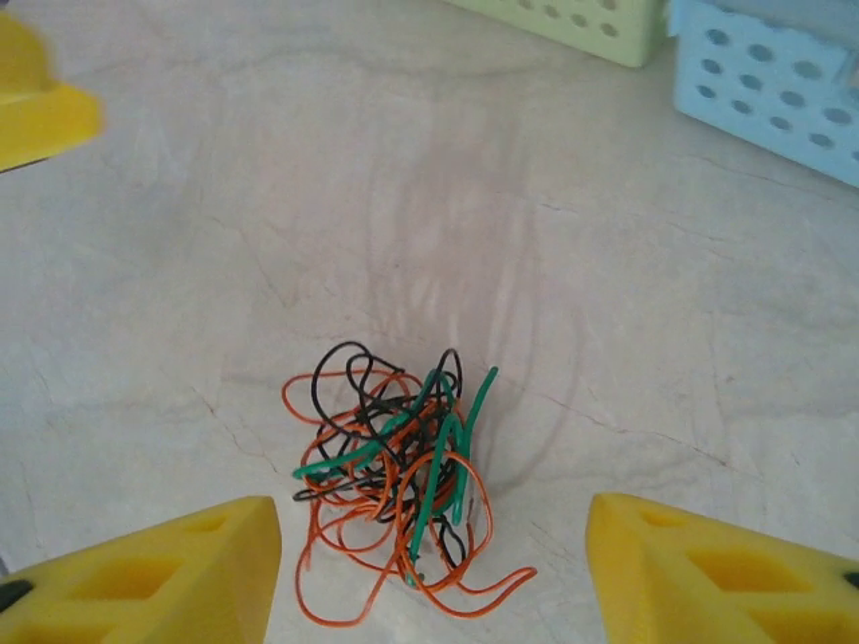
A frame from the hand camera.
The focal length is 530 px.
Counting only the direction the gripper points, the perforated yellow-green basket at (622, 32) is ahead of the jaw tips by 7.3 inches.
The horizontal and vertical correction to target the perforated yellow-green basket at (622, 32) is 3.2 inches right and 3.4 inches up.
The lateral shift required before the jaws line up with the blue basket at (773, 83) is 4.6 inches right.
